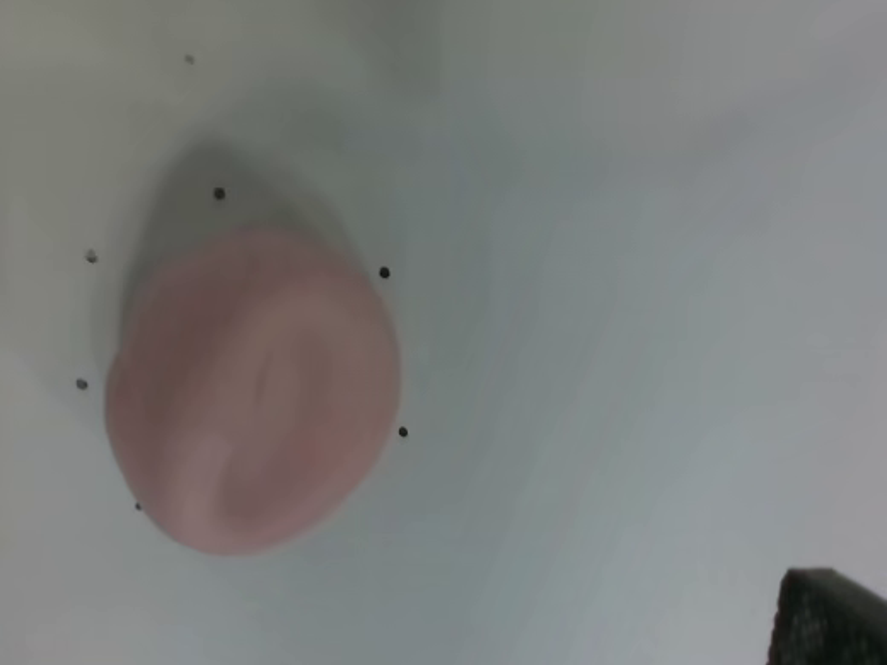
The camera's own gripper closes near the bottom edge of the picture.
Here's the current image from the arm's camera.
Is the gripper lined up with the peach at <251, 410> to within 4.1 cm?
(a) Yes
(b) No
(a)
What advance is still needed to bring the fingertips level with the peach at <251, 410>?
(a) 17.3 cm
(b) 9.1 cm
(b)
